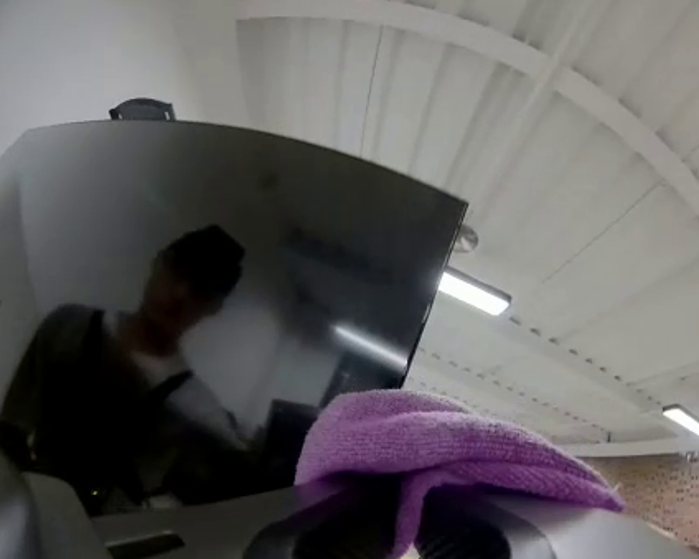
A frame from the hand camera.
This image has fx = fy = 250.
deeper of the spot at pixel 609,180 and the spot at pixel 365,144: the spot at pixel 365,144
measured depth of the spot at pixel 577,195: 3.3 ft
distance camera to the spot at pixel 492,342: 7.6 ft
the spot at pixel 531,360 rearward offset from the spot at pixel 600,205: 4.0 ft
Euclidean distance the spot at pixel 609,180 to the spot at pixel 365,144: 4.5 ft
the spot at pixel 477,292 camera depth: 4.6 ft
